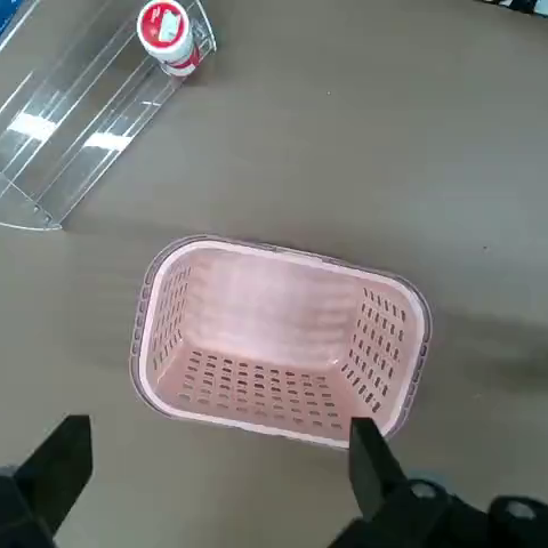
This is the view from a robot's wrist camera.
Could you tell me the width of the pink basket at (268, 339)?
Options: 421 mm | 200 mm
200 mm
wondering how long the pink basket at (268, 339) is
Options: 297 mm | 169 mm
297 mm
Along the viewing direction, how far away is the pink basket at (268, 339)?
Options: 2357 mm | 628 mm | 324 mm | 1217 mm
628 mm
